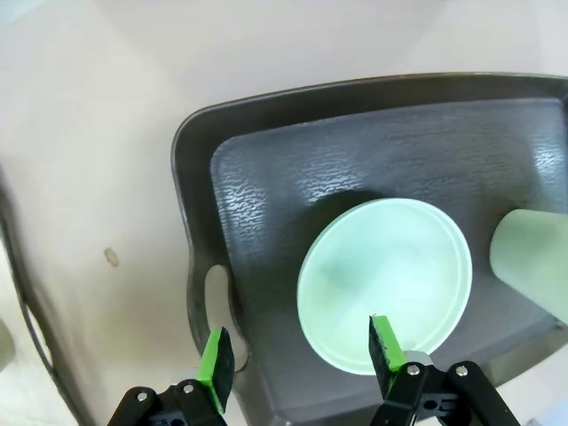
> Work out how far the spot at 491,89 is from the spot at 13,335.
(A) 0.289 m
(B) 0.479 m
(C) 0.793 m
B
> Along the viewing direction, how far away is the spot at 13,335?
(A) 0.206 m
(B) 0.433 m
A
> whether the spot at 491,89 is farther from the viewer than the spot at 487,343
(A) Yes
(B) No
B
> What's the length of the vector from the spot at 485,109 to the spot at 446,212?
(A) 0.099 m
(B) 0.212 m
A
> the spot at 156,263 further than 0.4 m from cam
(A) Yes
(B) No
B
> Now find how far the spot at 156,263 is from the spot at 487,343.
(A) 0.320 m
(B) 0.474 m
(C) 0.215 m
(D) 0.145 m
A
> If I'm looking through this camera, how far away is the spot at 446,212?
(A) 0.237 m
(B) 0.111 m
A
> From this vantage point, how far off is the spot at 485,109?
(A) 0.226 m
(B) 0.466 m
A
